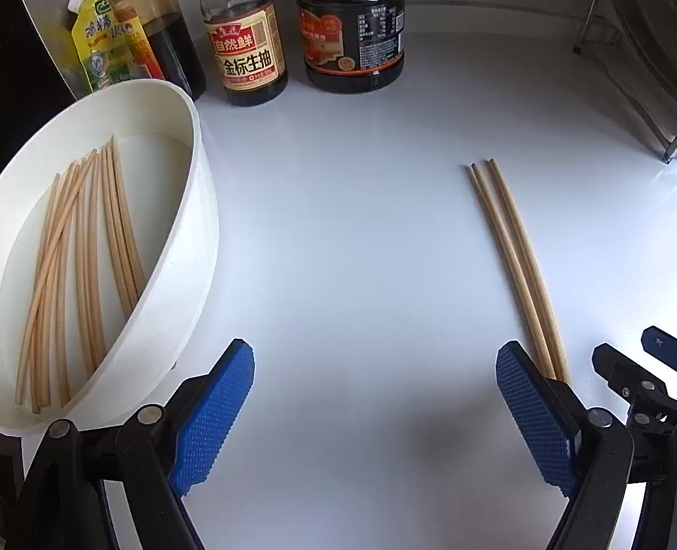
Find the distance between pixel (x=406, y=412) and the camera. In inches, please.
Around 7.4 in
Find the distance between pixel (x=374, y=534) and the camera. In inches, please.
Around 6.3 in
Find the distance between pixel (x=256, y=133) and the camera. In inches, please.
Around 11.6 in
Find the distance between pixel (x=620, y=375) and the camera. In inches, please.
Around 5.2 in
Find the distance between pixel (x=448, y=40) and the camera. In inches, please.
Around 13.5 in
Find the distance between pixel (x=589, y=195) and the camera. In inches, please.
Around 9.2 in
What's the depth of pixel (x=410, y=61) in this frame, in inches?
Around 12.8 in
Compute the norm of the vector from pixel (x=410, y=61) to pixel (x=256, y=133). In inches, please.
Around 7.3 in
